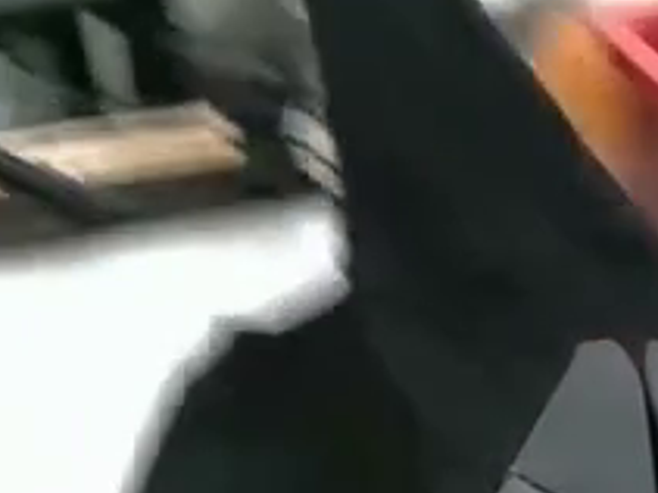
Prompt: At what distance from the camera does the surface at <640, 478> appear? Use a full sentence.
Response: The distance from the camera to the surface at <640, 478> is 2.8in.

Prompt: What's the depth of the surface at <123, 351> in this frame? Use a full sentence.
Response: From the look of it, the surface at <123, 351> is 29.2in from the camera.

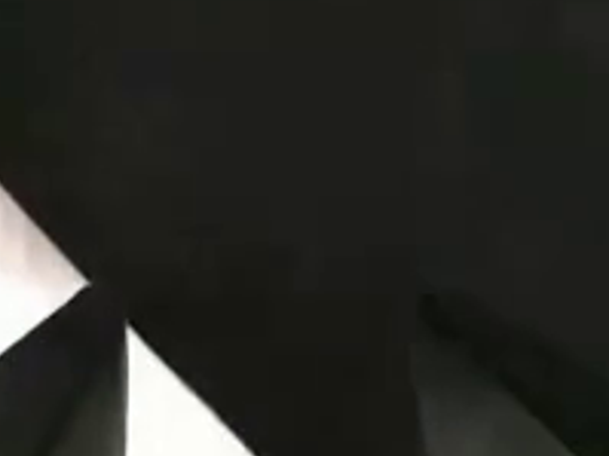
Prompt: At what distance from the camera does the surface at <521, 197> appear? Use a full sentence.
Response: The distance from the camera to the surface at <521, 197> is 5.2in.

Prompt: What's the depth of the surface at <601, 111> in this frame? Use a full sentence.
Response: From the look of it, the surface at <601, 111> is 5.2in from the camera.

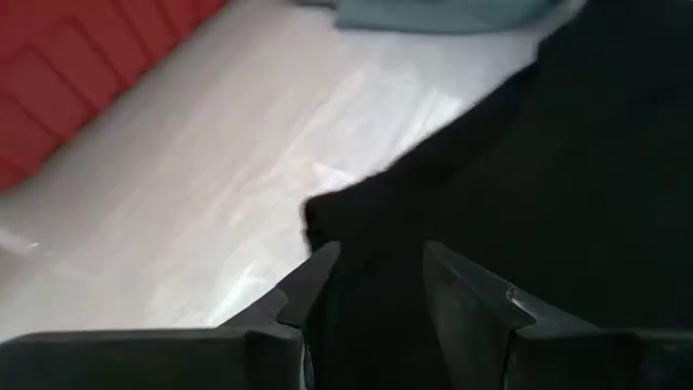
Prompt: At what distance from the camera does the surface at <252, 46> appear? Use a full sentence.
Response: The distance from the camera to the surface at <252, 46> is 12.5in.

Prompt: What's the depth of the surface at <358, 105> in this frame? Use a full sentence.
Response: From the look of it, the surface at <358, 105> is 10.6in from the camera.

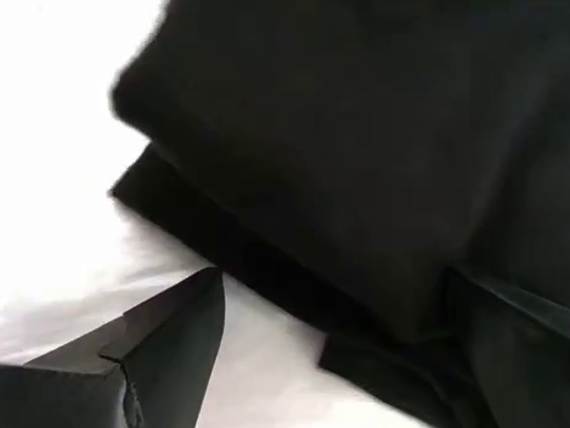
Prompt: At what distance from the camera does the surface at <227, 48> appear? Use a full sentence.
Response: The distance from the camera to the surface at <227, 48> is 4.4in.

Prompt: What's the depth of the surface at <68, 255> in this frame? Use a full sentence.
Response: From the look of it, the surface at <68, 255> is 4.2in from the camera.

